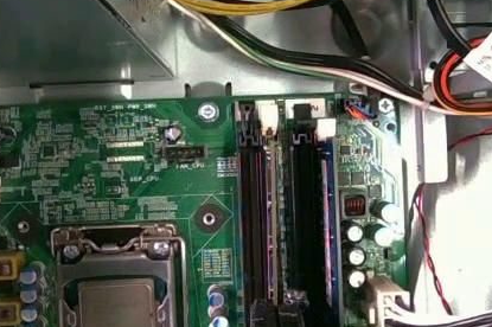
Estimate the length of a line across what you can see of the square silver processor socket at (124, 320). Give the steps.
True size ≈ 3.0 cm
Edges: (80, 322), (156, 319)
Apparent size = √((156 − 80)² + (322 − 319)²) = 76 px
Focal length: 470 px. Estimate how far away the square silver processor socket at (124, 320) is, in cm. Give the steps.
Distance from the camera = focal length × true size / apparent size = 470 × 3.0 / 76 = 18.6 cm
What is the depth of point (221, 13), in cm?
17.0
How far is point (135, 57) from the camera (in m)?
0.145
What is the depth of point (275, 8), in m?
0.161
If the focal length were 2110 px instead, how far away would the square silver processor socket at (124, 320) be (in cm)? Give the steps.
Distance from the camera = focal length × true size / apparent size = 2110 × 3.0 / 76 = 83.3 cm
